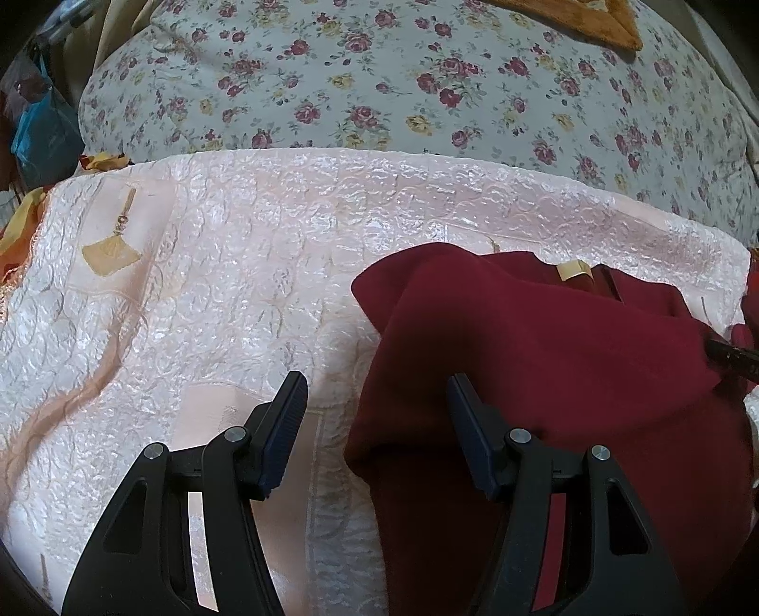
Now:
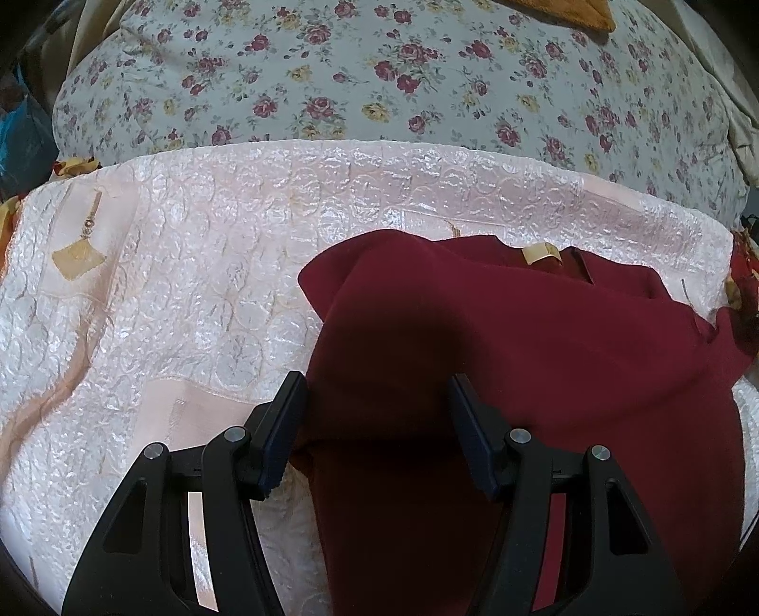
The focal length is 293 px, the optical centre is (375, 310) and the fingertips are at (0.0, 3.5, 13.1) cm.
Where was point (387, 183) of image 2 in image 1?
[432, 196]
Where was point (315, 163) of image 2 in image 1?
[362, 173]
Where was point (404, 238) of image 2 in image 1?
[457, 252]
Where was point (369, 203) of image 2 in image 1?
[414, 215]
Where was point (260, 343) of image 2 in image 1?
[310, 351]
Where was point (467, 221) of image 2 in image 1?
[506, 237]
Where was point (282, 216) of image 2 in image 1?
[328, 224]
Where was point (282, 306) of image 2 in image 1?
[332, 315]
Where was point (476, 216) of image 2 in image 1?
[514, 232]
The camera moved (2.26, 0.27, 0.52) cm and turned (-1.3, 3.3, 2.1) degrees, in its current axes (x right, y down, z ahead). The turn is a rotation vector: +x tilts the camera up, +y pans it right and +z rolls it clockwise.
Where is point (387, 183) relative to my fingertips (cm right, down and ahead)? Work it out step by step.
In image 1: (432, 196)
Lens distortion: too large to triangulate
Estimated depth ≈ 23.9 cm
Right of the camera ≈ 1.0 cm
Down from the camera ≈ -11.2 cm
From the fingertips = (right, down, depth) - fingertips = (1.0, -11.2, 23.9) - (0.0, 3.5, 13.1) = (1.0, -14.7, 10.8) cm
If I closed now, would that point be between the fingertips? no
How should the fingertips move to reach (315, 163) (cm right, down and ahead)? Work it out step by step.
In image 1: (362, 173)
Lens distortion: too large to triangulate
Estimated depth ≈ 22.7 cm
Right of the camera ≈ -5.2 cm
Down from the camera ≈ -12.7 cm
From the fingertips = (right, down, depth) - fingertips = (-5.2, -12.7, 22.7) - (0.0, 3.5, 13.1) = (-5.2, -16.2, 9.6) cm
If I closed now, would that point be between the fingertips? no
